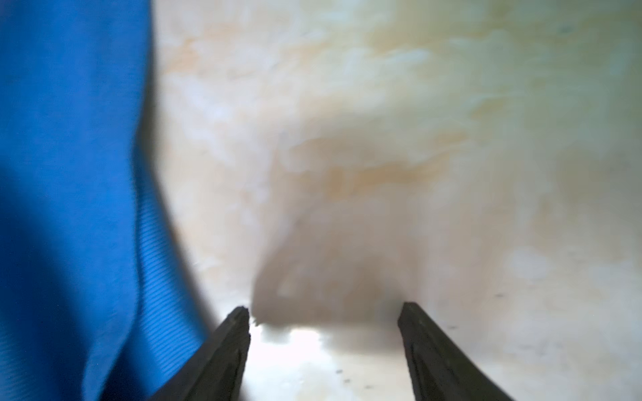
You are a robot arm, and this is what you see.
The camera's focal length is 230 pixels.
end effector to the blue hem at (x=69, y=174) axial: 0.030 m
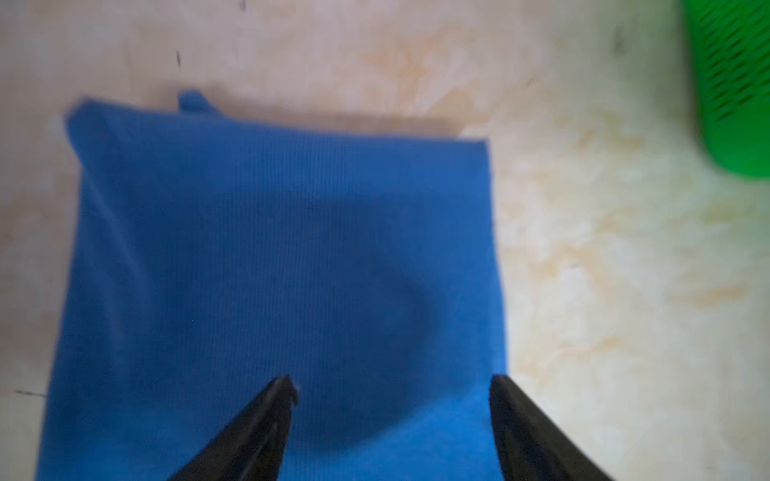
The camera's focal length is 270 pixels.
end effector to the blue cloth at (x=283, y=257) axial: 0.055 m
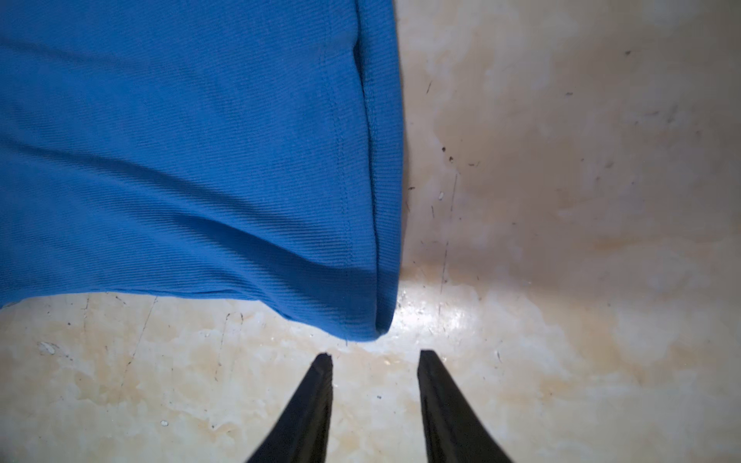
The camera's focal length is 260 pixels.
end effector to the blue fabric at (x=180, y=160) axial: 0.085 m
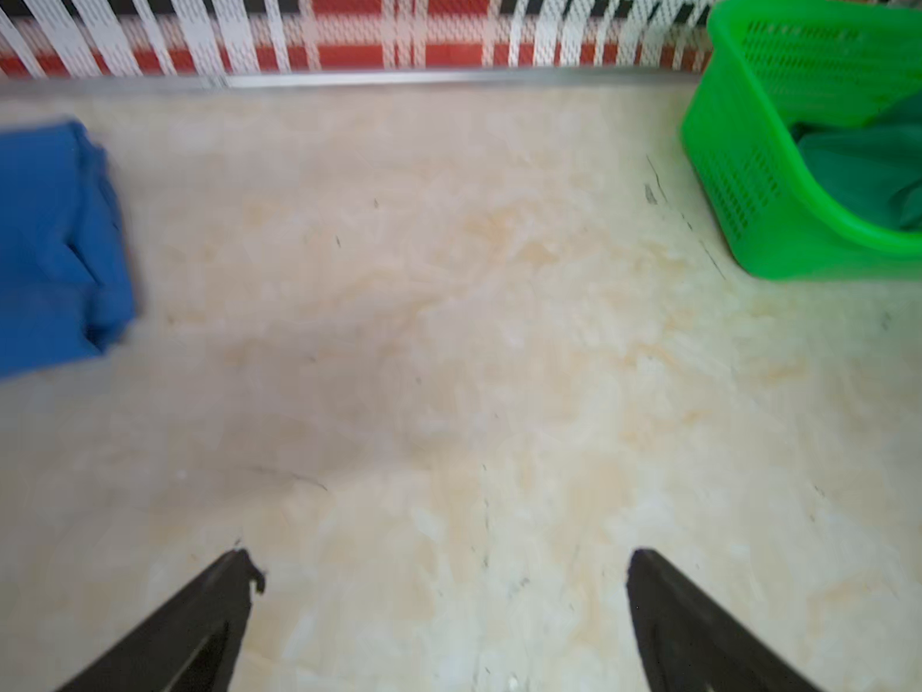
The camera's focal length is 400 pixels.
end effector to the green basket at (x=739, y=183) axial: 0.295 m
